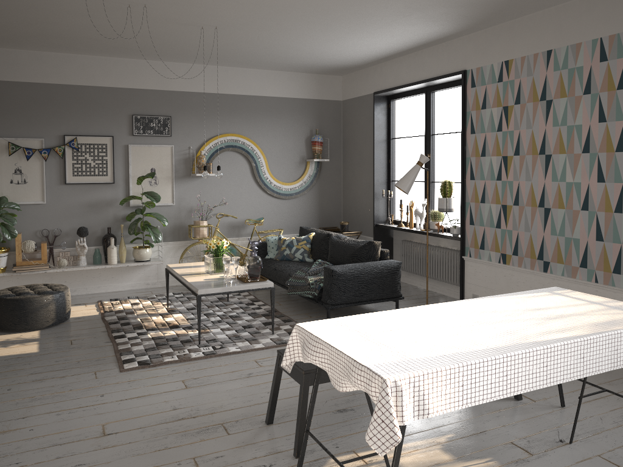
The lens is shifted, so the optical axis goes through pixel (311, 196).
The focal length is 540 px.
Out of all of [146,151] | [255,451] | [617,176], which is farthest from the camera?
[146,151]

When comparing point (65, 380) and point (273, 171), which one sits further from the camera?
point (273, 171)

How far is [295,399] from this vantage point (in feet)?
11.9

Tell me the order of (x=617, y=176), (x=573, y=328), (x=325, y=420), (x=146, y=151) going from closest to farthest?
(x=573, y=328), (x=325, y=420), (x=617, y=176), (x=146, y=151)

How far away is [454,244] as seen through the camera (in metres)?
6.49

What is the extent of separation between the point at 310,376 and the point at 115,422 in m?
1.33

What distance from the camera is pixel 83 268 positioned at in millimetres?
6523

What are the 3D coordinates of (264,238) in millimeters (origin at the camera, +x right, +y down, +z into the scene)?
(-668, 585, 7620)

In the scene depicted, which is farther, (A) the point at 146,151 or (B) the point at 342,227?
(B) the point at 342,227

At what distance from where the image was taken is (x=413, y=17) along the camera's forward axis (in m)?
5.12

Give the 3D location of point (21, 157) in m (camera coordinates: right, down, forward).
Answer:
(-3.46, -0.47, 6.43)

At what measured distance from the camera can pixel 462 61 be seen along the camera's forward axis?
5882 mm

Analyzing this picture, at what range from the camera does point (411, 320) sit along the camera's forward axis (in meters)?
2.74

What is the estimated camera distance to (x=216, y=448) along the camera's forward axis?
3.00 metres

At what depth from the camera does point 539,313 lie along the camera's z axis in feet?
9.36

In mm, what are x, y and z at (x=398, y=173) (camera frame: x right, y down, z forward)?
(1236, -330, 7675)

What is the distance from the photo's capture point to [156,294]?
6.80 m

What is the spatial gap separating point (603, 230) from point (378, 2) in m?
2.69

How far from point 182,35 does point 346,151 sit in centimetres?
330

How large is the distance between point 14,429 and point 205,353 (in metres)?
1.56

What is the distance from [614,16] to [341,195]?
474 cm

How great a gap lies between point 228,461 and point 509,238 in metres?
3.60

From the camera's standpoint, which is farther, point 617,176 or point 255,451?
point 617,176
